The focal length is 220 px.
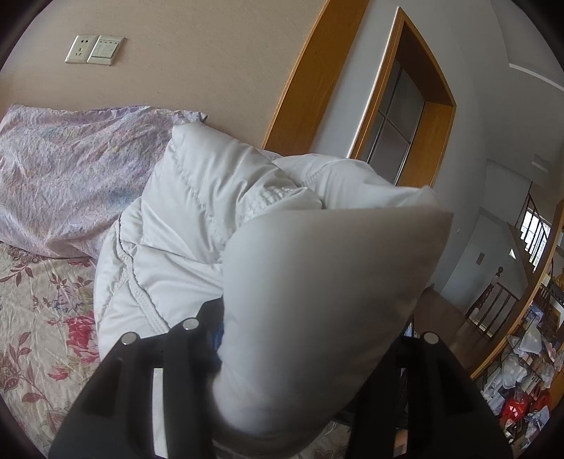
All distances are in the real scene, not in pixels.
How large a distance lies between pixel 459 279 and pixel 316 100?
16.338ft

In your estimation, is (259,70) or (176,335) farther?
(259,70)

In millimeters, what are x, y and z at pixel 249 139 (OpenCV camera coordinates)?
(-94, -267, 595)

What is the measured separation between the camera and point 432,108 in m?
1.25

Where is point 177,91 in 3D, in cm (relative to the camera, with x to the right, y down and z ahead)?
(-26.8, -35.8, 42.8)

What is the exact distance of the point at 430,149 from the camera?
4.274ft

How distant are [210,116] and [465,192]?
301.9 cm

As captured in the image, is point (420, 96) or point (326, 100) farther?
point (420, 96)

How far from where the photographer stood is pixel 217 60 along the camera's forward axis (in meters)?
0.43

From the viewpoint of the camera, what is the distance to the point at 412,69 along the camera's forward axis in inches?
39.36

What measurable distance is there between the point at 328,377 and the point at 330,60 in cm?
80.8

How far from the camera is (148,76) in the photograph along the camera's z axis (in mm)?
366

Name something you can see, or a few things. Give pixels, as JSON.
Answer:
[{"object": "lilac pillow", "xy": [63, 177]}, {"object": "white padded jacket", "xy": [197, 219]}, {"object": "inner window", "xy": [398, 106]}, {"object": "floral bedspread", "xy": [42, 318]}]

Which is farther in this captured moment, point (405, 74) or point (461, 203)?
point (461, 203)

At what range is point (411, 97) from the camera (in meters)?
1.21

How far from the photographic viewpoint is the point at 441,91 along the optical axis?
102.4 cm

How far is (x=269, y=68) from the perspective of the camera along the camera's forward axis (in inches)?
19.89

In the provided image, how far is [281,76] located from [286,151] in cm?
24.6
